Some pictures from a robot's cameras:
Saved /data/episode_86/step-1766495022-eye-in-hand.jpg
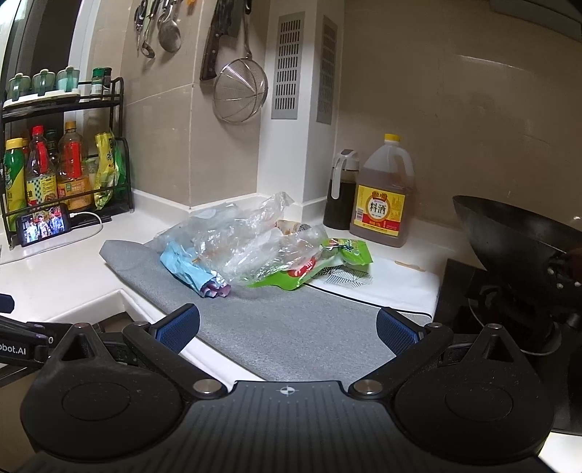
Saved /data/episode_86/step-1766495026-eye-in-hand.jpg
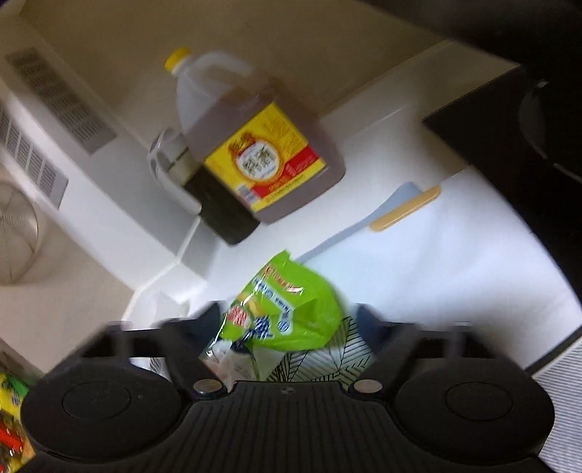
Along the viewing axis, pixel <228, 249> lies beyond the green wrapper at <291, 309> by 27 centimetres.
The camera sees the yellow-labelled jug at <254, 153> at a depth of 30 centimetres.
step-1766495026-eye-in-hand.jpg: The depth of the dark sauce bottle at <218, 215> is 38 centimetres.
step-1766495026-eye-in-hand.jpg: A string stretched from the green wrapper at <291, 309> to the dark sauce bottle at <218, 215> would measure 26 centimetres.
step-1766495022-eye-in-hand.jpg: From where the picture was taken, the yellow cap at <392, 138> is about 56 centimetres away.
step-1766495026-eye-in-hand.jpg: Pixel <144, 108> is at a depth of 37 centimetres.
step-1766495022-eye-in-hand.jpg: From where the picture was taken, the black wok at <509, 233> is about 22 centimetres away.
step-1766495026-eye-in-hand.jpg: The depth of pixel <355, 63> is 32 centimetres.
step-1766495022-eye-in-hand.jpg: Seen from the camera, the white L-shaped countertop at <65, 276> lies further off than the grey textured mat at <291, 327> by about 5 centimetres.
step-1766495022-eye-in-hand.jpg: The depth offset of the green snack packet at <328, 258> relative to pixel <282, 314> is 9 centimetres.
